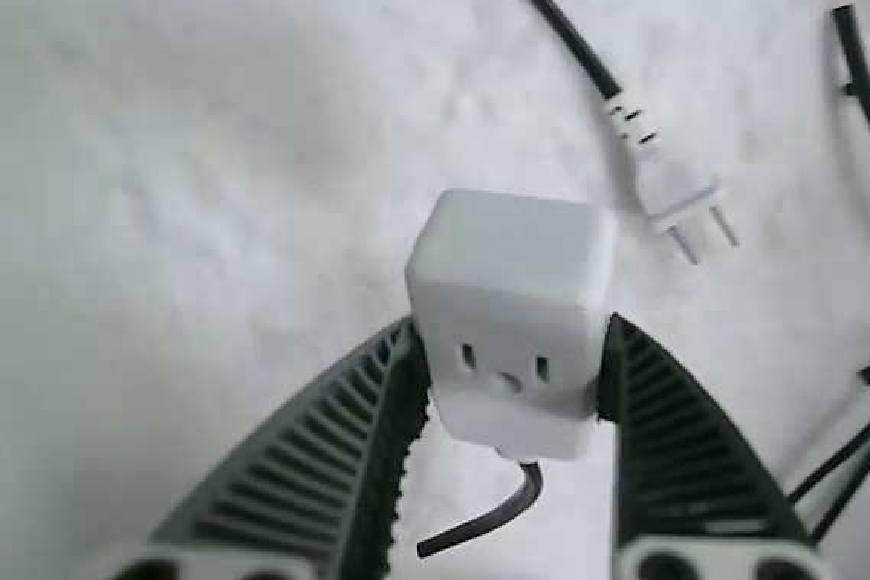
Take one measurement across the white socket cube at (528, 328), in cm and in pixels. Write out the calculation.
Actual span ~ 3.0 cm
Opposite edges: (412, 315), (604, 338)
Span in the image = sqrt((604 - 412)**2 + (338 - 315)**2) = 193 px
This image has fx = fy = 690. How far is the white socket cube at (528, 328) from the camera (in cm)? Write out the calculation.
Depth = focal length * actual span / span in the image = 690 * 3.0 / 193 = 10.7 cm
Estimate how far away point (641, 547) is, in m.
0.075
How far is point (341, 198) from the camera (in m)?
0.199
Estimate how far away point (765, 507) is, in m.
0.082
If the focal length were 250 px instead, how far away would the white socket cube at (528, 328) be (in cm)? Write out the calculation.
Depth = focal length * actual span / span in the image = 250 * 3.0 / 193 = 3.9 cm
